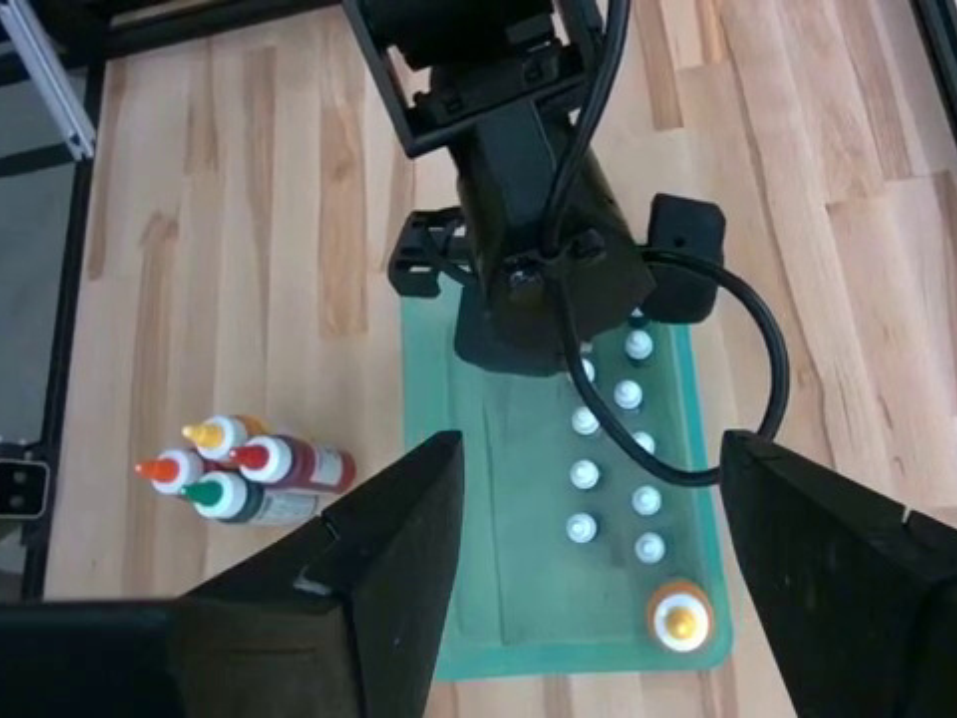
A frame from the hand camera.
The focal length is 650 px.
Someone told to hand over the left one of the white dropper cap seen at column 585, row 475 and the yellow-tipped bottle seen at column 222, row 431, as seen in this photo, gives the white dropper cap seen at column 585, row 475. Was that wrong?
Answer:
yes
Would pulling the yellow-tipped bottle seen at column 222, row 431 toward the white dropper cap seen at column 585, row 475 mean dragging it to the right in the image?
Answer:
yes
